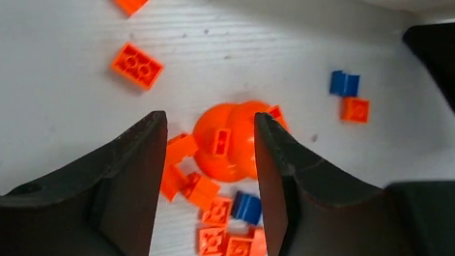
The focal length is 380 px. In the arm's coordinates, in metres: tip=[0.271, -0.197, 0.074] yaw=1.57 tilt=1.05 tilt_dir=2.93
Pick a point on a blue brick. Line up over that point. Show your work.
Blue brick: pixel (247, 207)
Where the gripper would land: (178, 121)
Gap right in the image: about 0.040 m
Gap up in the image: about -0.050 m
Image right, in the arm's axes = (cos(yaw), sin(yaw)) = (cos(1.57), sin(1.57)) = (0.001, 1.000)
Image up, in the arm's axes = (-sin(yaw), cos(yaw)) = (-1.000, 0.001)
Move = gap right * image right + gap up * image up = 0.040 * (0.001, 1.000) + (-0.050) * (-1.000, 0.001) = (0.050, 0.040) m
New position = tip + move = (0.271, -0.197) + (0.050, 0.040) = (0.321, -0.157) m
Distance to move = sqrt(0.050^2 + 0.040^2) = 0.064 m
Lined up before moving (within 0.02 m)? 0.064 >= 0.02, so no
